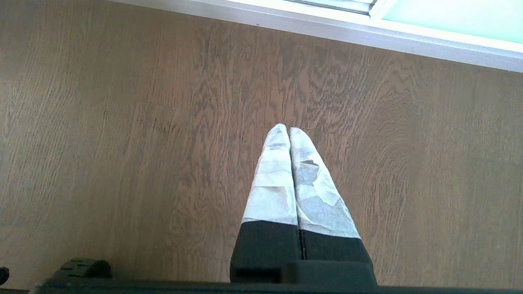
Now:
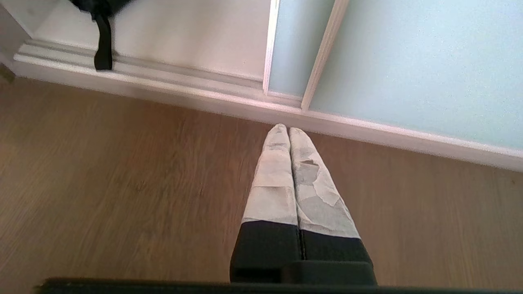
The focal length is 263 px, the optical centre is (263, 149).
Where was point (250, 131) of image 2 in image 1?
[296, 50]
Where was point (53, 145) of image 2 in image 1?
[55, 80]
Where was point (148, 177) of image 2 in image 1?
[176, 116]
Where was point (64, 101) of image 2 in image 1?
[49, 15]
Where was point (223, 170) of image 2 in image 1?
[264, 104]
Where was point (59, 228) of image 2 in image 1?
[90, 178]
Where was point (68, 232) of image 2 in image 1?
[101, 182]
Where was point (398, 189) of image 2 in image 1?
[478, 123]
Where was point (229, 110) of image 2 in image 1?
[267, 21]
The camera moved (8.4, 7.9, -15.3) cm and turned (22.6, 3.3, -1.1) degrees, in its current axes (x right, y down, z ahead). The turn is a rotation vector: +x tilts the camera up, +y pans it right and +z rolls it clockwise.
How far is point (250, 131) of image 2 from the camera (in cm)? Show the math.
Same point in image 1: (296, 50)
Lens distortion: small
Corrected for the turn = (296, 50) rotated by (-22.6, -3.3, 1.1) degrees = (280, 159)
Shift in x = 280 - 250 = 30 px
Pixels from centre = 280 - 263 = 17 px
Depth = (focal length * move right - pixels from centre * move ahead) / shift = (263 * 8.4 - 17 * (-15.3)) / 30 = (2209.2 - (-260.1)) / 30 = 2469.3 / 30 = 82.3 cm
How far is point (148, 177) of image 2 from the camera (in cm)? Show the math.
Same point in image 1: (176, 116)
Lens distortion: small
Corrected for the turn = (176, 116) rotated by (-22.6, -3.3, 1.1) degrees = (156, 220)
Shift in y = 220 - 177 = 43 px
Pixels from centre = 220 - 149 = 71 px
Depth = (focal length * move down - pixels from centre * move ahead) / shift = (263 * 7.9 - 71 * (-15.3)) / 43 = (2077.7 - (-1086.3)) / 43 = 3164 / 43 = 73.6 cm
